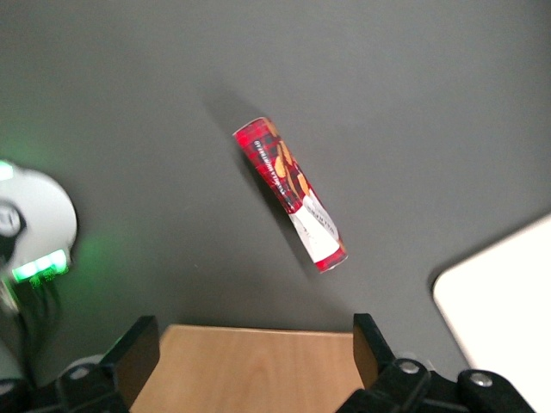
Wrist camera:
| 3D distance between pixel column 403, row 114 and pixel column 238, row 371 (centimetres) | 43.1 |
| farthest of pixel column 42, row 372 and pixel column 507, row 42 | pixel column 42, row 372 |
| pixel column 507, row 42–pixel column 42, row 372 distance (centimetres) | 92.0 |
| closest to lens, pixel column 21, row 350 or pixel column 238, row 371 | pixel column 238, row 371 |
| range offset pixel column 306, row 321 behind pixel column 403, row 114 (centimetres) | 7.5 |
| pixel column 419, row 215 distance from viewpoint (centimetres) | 51.3 |
| spatial distance pixel column 419, row 215 to pixel column 306, row 321 (centimetres) | 25.0 |
